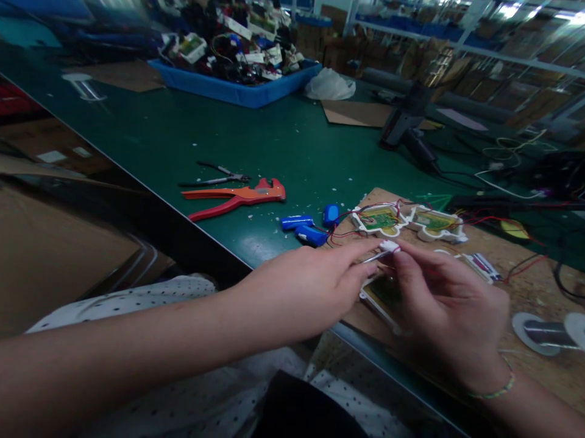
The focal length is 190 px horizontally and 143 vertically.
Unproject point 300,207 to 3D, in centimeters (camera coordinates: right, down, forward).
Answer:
(1.7, -2.7, 35.9)

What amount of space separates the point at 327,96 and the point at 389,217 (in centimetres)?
74.5

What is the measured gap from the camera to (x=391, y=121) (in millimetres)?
468

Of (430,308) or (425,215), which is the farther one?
(425,215)

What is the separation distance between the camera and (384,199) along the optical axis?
1.180 ft

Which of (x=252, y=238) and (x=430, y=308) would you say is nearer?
(x=430, y=308)

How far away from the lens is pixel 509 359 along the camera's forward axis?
18.5 centimetres

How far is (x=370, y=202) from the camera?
353 millimetres

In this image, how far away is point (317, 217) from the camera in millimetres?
344

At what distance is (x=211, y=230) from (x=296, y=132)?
0.455 meters

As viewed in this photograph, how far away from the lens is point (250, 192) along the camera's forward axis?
0.353 meters

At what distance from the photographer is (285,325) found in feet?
0.357

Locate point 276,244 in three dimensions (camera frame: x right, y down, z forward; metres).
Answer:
(-0.025, 0.056, 0.306)

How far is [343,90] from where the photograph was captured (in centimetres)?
73.3

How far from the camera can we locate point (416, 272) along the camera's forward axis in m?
0.161

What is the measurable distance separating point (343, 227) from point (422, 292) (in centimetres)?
17.2

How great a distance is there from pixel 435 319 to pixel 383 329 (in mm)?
96

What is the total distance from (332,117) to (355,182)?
40.2 cm

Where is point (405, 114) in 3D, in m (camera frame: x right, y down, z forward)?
(0.270, -0.331, 0.433)

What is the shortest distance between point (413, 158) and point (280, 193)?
389 mm
